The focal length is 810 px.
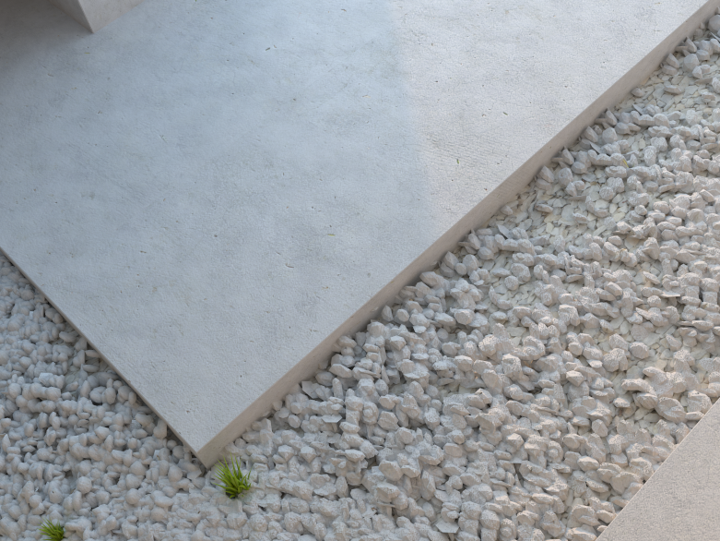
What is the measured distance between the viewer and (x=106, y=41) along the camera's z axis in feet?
10.0

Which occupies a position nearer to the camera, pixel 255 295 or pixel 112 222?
pixel 255 295

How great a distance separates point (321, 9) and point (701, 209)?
59.1 inches

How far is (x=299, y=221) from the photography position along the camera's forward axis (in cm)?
242

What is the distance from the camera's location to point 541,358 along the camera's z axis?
2.13 m

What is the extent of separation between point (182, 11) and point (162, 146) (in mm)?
702

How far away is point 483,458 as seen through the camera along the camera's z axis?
6.55 feet

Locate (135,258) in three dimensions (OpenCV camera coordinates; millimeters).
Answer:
(-665, -36, 2414)

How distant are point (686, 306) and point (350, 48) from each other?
1420 mm

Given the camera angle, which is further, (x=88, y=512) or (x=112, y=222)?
(x=112, y=222)

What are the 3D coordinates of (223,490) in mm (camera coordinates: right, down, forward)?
(-345, 555, 2022)

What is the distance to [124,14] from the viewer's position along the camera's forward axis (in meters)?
3.14

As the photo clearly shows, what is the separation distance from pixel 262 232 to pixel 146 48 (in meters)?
1.03

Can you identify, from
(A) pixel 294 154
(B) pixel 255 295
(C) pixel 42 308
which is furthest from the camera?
(A) pixel 294 154

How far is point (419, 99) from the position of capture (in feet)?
8.78

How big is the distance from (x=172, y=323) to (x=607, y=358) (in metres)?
1.18

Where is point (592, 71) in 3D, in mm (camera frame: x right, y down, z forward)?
(742, -632, 2657)

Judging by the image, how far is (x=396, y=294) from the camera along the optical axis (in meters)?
2.32

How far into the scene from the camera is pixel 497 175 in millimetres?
2441

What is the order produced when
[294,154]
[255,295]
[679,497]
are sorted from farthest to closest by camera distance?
1. [294,154]
2. [255,295]
3. [679,497]

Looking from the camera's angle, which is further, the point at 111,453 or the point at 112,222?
the point at 112,222

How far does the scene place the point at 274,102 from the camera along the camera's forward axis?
2746 mm

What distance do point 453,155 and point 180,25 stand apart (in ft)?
4.02
